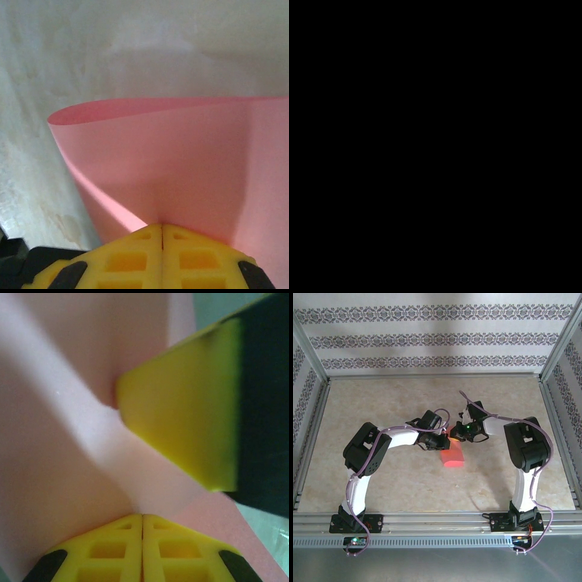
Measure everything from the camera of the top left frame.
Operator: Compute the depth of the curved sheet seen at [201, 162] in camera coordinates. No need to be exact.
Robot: 3 inches, roughly.
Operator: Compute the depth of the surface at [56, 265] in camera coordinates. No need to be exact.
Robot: 4 inches, roughly.
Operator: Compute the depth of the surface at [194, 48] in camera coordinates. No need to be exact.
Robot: 3 inches, roughly.
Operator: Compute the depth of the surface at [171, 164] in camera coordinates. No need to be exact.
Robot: 3 inches, roughly.
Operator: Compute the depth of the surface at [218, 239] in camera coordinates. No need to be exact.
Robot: 3 inches, roughly.
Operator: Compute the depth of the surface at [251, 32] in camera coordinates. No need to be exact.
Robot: 2 inches, roughly.
